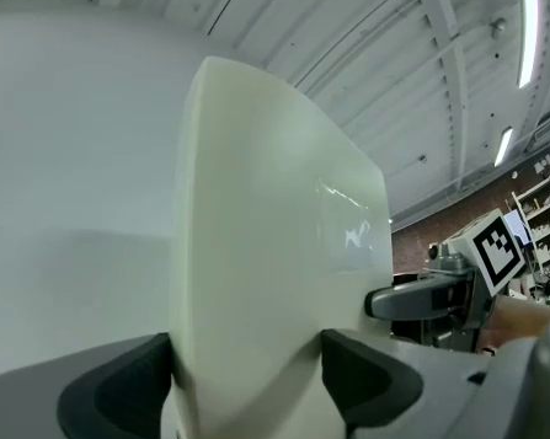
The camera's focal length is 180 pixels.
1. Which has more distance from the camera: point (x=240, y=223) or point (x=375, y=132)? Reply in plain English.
Depth comparison of point (x=375, y=132) and point (x=240, y=223): the farther is point (x=375, y=132).
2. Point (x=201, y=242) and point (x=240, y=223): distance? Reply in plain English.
The 3D distance between point (x=201, y=242) and point (x=240, y=223) comes to 23 mm.
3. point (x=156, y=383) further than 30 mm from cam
Yes
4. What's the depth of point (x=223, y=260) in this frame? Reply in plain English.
Point (x=223, y=260) has a depth from the camera of 85 mm.
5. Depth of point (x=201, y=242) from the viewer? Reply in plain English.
The estimated depth of point (x=201, y=242) from the camera is 80 mm.
